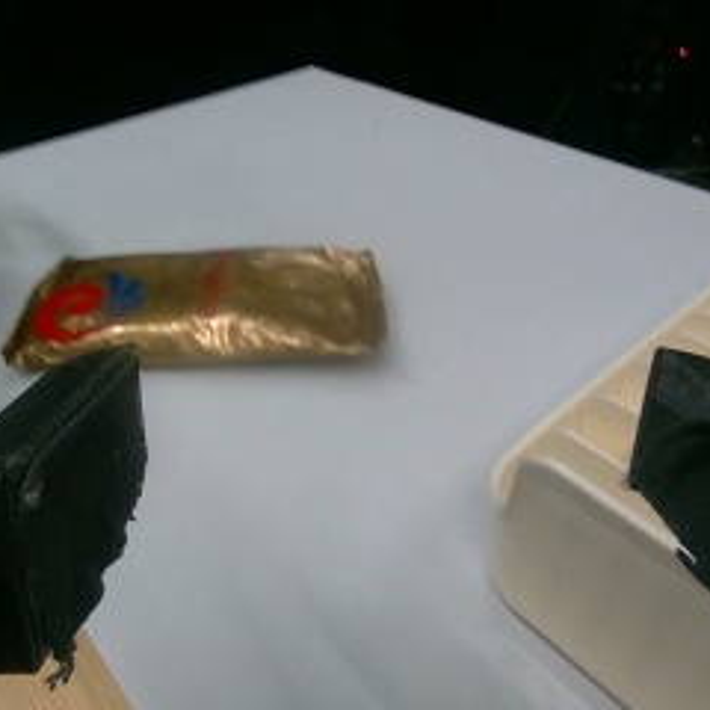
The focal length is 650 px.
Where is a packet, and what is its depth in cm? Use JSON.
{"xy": [279, 303], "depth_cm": 34.0}
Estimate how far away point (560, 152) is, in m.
0.538
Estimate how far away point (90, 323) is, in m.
0.332
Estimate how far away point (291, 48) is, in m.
1.203
